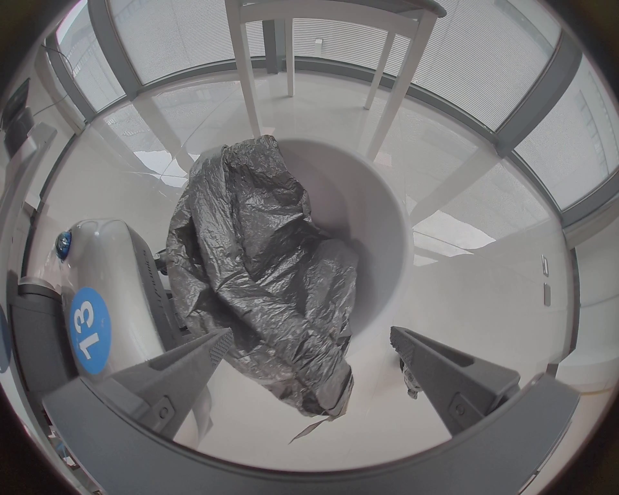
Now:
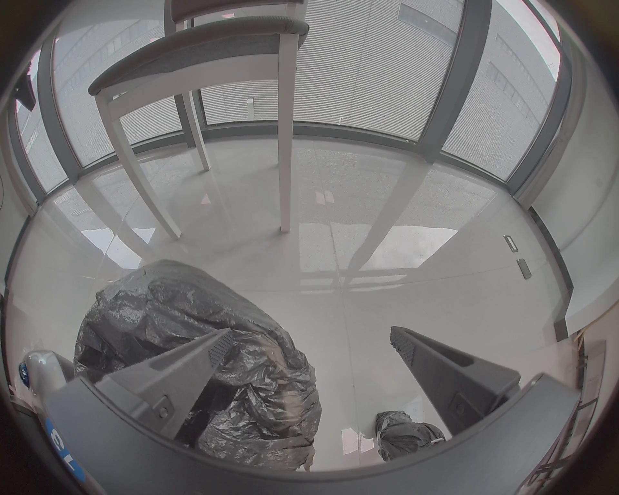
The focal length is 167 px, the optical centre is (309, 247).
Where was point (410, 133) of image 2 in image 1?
[490, 121]
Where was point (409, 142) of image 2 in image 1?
[487, 129]
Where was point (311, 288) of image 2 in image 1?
hidden
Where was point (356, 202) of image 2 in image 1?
[428, 163]
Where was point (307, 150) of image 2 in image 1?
[389, 103]
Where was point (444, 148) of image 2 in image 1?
[517, 149]
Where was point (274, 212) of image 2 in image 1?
[356, 148]
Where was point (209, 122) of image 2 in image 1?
[291, 53]
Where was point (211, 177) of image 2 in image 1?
[293, 104]
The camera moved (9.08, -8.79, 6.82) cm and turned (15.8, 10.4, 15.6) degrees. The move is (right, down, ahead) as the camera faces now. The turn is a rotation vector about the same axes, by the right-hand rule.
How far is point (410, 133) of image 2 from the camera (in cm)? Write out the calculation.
Same point in image 1: (490, 121)
Lens distortion: too large to triangulate
Estimated depth ~ 89.0 cm
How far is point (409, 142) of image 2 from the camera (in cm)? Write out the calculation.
Same point in image 1: (487, 129)
Lens distortion: too large to triangulate
Estimated depth ~ 89.7 cm
